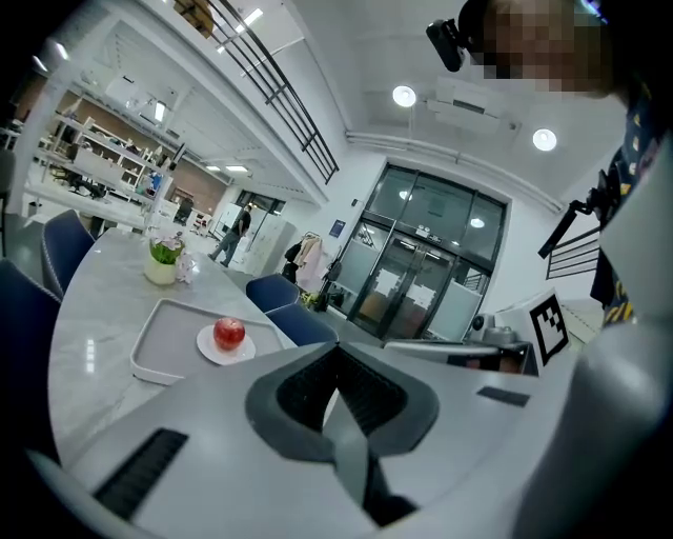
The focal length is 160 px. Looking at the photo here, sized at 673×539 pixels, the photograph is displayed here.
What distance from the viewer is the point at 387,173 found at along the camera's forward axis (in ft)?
13.432

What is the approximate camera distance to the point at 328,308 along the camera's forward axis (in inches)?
156.73

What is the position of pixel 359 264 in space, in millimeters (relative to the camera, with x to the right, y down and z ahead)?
(600, -67, 3944)

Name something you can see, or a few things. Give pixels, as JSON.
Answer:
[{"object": "tray", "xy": [168, 333]}]

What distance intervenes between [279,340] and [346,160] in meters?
5.143

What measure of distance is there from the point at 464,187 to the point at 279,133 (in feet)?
14.836

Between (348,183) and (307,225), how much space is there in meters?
1.644

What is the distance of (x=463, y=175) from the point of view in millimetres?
3025

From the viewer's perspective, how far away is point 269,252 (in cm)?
407.2

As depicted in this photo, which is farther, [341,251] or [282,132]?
[341,251]

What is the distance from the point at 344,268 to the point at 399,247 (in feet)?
4.765

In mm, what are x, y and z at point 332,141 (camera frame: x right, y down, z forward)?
(-59, -3406, 3662)

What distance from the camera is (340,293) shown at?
13.101 ft

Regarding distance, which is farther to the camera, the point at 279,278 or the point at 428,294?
the point at 428,294

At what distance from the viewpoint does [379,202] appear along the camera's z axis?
13.238 feet

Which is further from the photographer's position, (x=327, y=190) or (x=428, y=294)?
(x=327, y=190)

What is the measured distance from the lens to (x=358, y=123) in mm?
3689

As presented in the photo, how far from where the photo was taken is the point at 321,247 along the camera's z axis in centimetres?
377.2
